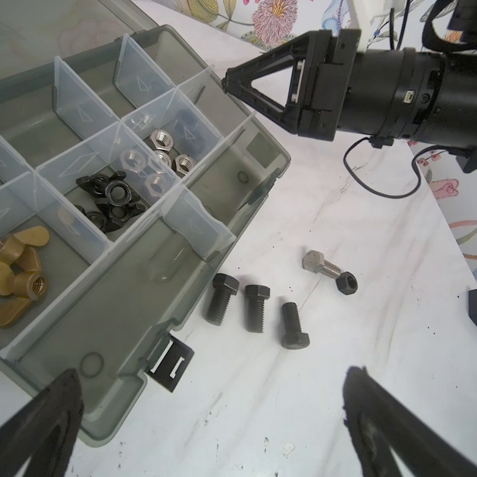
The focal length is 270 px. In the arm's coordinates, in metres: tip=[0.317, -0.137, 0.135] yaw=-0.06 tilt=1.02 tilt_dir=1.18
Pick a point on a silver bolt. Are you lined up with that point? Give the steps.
Silver bolt: at (314, 264)
Spot straight below the gripper: (147, 383)
Offset right in the image ≈ 0.197 m
Offset up in the image ≈ 0.113 m
Image right, in the arm's axes = (cos(yaw), sin(yaw)) = (cos(-0.06), sin(-0.06)) = (0.998, -0.060)
Image up, in the arm's axes = (-sin(yaw), cos(yaw)) = (0.060, 0.998)
Move = offset right × image right + offset up × image up = 0.197 × (0.998, -0.060) + 0.113 × (0.060, 0.998) = (0.203, 0.101) m
New position = tip + move = (0.317, -0.137) + (0.203, 0.101) = (0.520, -0.036) m
Length of the move = √(0.203² + 0.101²) = 0.227 m
Lined up (within 0.02 m)? 0.227 ≥ 0.02, so no
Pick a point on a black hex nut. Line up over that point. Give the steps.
Black hex nut: at (346, 282)
Spot straight below the gripper: (147, 383)
Offset right in the image ≈ 0.250 m
Offset up in the image ≈ 0.100 m
Image right, in the arm's axes = (cos(yaw), sin(yaw)) = (cos(-0.06), sin(-0.06)) = (0.998, -0.060)
Image up, in the arm's axes = (-sin(yaw), cos(yaw)) = (0.060, 0.998)
Move = offset right × image right + offset up × image up = 0.250 × (0.998, -0.060) + 0.100 × (0.060, 0.998) = (0.256, 0.085) m
New position = tip + move = (0.317, -0.137) + (0.256, 0.085) = (0.573, -0.052) m
Length of the move = √(0.256² + 0.085²) = 0.270 m
Lined up already (within 0.02 m)? 0.270 ≥ 0.02, so no
